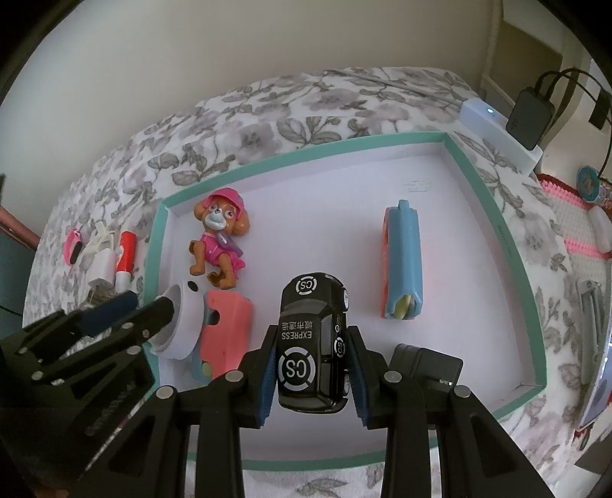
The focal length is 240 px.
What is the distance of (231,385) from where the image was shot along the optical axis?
0.229 ft

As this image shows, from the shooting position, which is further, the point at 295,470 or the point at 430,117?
the point at 430,117

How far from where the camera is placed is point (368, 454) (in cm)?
11.0

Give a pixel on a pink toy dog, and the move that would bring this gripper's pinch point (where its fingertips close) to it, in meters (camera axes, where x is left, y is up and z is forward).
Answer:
[220, 241], offset (0.068, 0.058, 0.035)

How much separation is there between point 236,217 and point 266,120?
0.169 m

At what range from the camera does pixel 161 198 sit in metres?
0.243

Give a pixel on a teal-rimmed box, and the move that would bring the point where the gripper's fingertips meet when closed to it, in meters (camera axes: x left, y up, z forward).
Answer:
(477, 181), offset (-0.137, 0.110, 0.020)

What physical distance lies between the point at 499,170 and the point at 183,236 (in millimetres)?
342

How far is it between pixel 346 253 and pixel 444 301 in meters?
0.080

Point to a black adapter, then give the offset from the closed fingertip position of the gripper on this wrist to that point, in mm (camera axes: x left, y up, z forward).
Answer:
(428, 367), offset (-53, -8, -37)

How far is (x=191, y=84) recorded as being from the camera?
31.6cm

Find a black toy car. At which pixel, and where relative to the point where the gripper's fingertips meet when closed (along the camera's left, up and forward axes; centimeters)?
(313,341), offset (0.0, 0.7, -3.4)

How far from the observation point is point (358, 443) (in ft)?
0.406

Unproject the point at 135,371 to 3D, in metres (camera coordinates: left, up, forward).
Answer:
(0.066, -0.038, 0.065)

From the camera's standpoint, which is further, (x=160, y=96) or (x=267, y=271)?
(x=160, y=96)

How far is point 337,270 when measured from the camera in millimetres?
169

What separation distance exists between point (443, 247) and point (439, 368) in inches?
4.06

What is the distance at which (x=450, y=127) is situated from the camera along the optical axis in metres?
0.206

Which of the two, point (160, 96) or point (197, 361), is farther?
point (160, 96)

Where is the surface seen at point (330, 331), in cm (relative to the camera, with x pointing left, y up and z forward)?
(-0.9, -2.6, 9.9)

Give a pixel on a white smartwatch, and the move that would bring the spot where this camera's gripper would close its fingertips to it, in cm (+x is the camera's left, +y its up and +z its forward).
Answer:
[183,321], offset (8.5, 0.2, 0.8)

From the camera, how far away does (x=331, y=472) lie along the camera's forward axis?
4.73 inches
